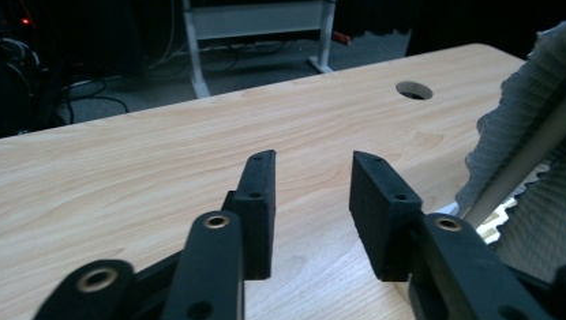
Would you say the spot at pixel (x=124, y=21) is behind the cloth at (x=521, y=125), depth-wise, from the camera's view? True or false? true
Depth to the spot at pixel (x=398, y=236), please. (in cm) 7.5 centimeters
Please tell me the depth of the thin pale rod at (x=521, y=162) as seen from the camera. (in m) 0.120 meters
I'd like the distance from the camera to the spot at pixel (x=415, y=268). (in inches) 2.8 inches
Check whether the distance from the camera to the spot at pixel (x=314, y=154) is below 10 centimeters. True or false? false
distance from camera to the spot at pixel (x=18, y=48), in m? 1.235 meters
